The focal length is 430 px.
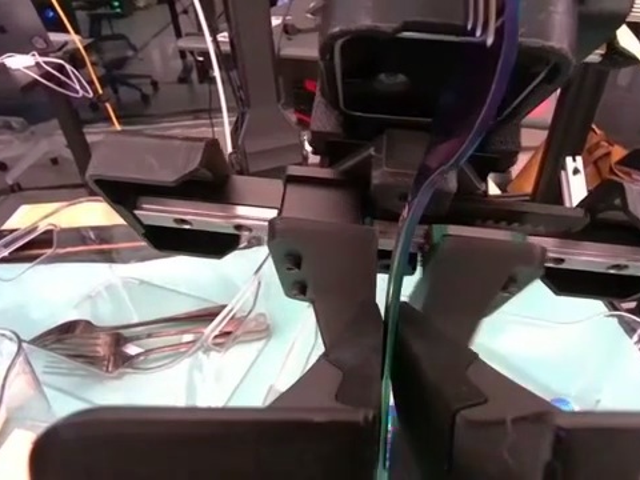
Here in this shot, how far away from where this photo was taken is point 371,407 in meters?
0.058

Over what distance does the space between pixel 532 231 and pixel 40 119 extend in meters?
2.688

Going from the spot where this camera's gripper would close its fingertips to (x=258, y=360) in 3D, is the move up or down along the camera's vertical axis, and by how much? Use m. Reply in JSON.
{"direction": "down", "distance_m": 0.097}

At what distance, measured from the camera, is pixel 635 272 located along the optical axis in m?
0.131

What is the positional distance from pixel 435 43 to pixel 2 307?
57.1 cm

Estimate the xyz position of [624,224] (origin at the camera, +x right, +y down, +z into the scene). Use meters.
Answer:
(0.089, -0.005, 0.121)

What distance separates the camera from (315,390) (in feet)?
0.205

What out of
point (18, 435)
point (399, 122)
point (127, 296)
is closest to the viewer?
point (399, 122)

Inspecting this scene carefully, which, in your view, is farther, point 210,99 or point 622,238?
point 210,99

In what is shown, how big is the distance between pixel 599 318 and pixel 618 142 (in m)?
0.821

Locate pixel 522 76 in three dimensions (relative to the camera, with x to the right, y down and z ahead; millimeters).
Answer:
(45, -37, 94)

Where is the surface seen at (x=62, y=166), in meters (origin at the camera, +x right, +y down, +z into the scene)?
(-1.548, -0.445, 2.658)

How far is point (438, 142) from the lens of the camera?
0.104 meters

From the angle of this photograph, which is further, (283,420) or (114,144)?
(114,144)

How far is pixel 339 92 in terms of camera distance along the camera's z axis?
0.105m

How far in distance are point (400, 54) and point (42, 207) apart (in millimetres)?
723

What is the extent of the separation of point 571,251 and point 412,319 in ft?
0.216

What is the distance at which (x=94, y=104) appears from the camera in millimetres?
1919

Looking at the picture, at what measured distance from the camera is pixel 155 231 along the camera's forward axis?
6.02 inches

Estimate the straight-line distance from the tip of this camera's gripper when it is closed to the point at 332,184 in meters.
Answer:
0.042

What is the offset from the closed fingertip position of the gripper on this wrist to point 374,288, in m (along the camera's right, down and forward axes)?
(0.000, -0.006, 0.012)

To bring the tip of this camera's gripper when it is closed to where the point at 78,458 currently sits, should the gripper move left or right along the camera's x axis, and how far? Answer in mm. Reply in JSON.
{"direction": "left", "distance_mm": 36}

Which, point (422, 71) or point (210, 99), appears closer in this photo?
point (422, 71)

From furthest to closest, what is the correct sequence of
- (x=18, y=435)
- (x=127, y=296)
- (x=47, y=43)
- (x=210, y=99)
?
1. (x=210, y=99)
2. (x=47, y=43)
3. (x=127, y=296)
4. (x=18, y=435)

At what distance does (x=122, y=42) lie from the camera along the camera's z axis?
130.15 inches

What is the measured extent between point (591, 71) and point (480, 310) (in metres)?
0.444

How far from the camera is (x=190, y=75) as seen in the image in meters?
3.609
